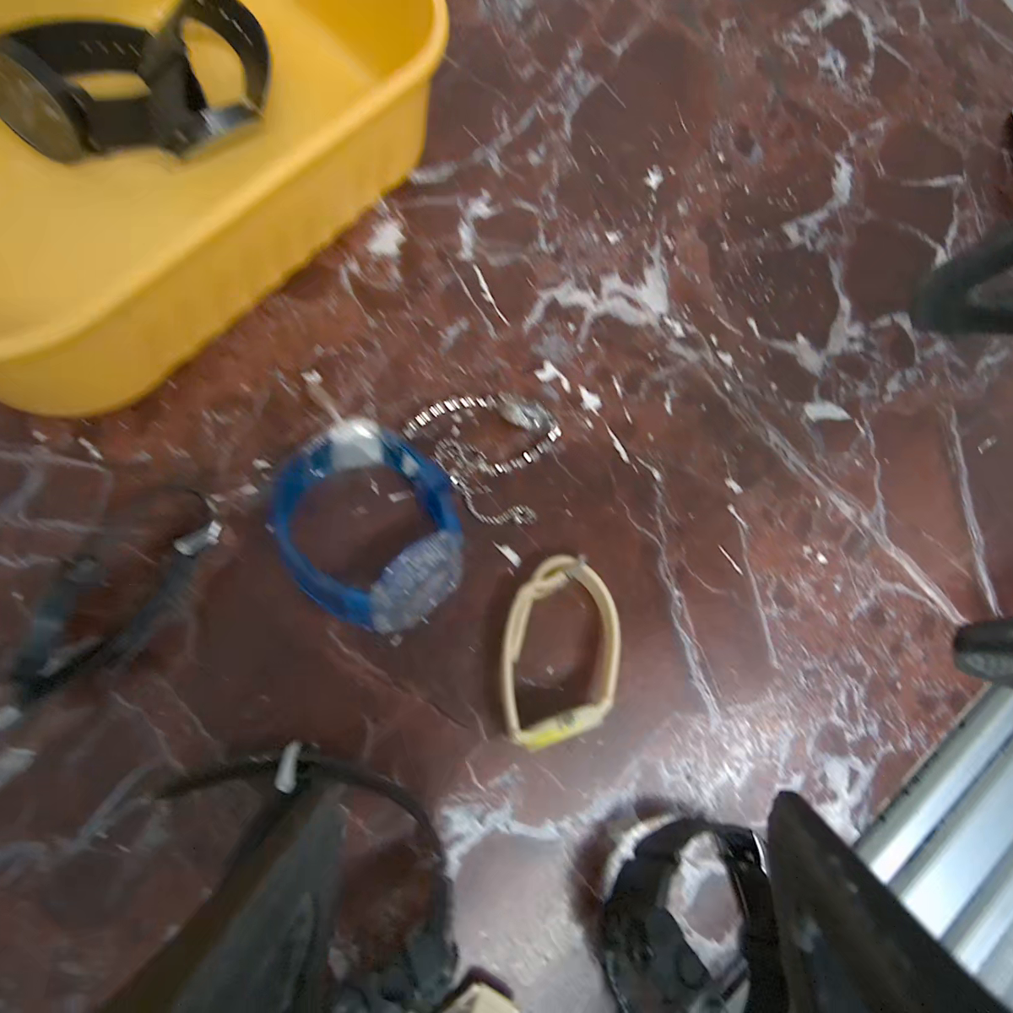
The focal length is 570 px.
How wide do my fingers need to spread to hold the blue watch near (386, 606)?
Something like 80 millimetres.

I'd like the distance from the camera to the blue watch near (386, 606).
Close to 199 millimetres.

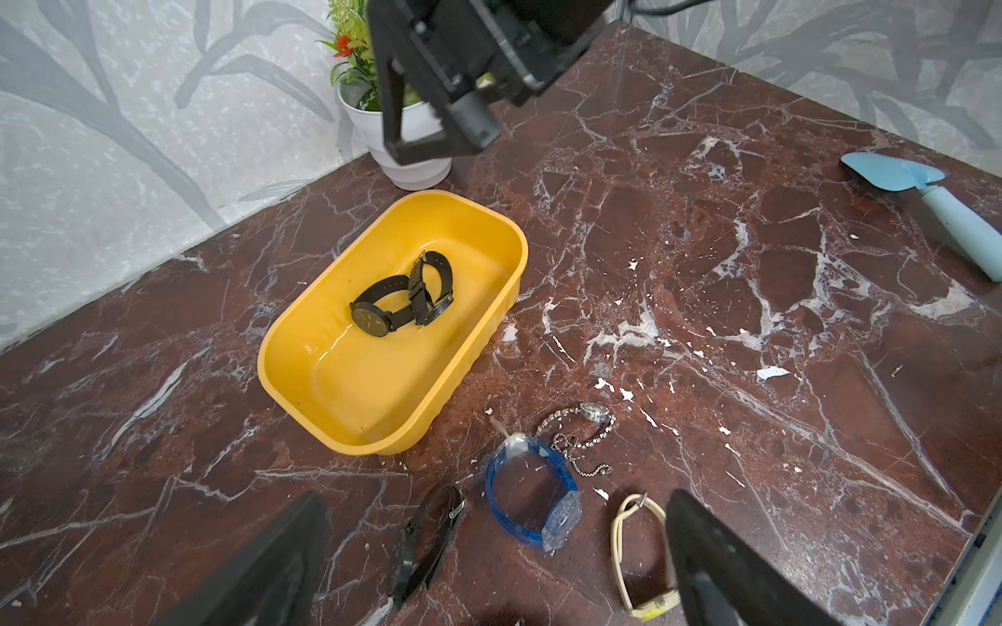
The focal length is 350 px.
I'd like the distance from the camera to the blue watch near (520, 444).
Close to 293 millimetres.

